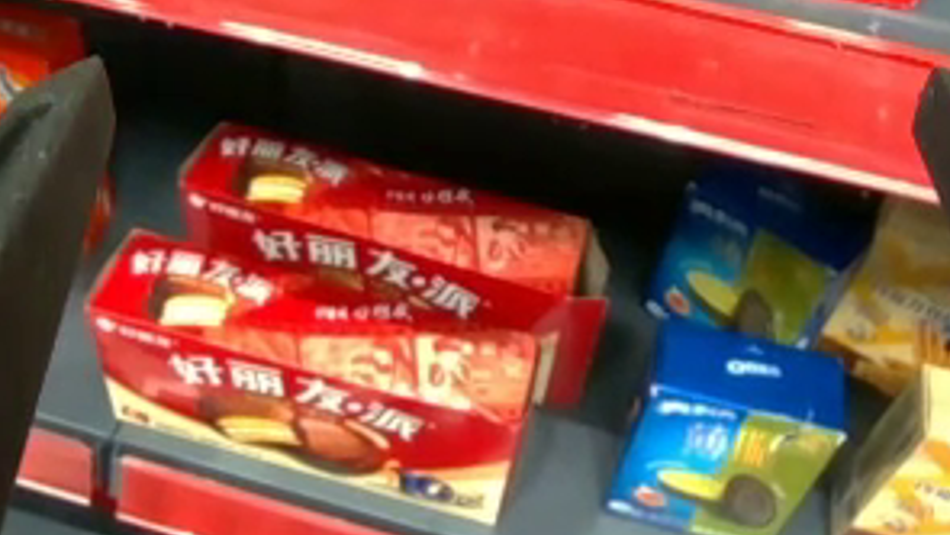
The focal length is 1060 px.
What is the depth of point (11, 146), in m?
0.101
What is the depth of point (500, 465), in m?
0.568
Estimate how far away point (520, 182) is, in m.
0.770
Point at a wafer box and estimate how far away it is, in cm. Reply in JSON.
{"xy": [462, 252], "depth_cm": 59.1}
